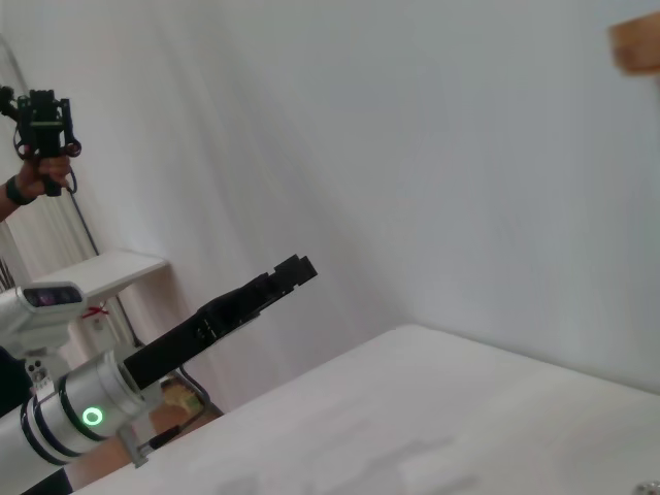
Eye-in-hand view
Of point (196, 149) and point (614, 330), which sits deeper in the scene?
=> Point (196, 149).
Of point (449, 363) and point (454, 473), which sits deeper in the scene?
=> Point (449, 363).
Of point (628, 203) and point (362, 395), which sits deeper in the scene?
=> Point (362, 395).
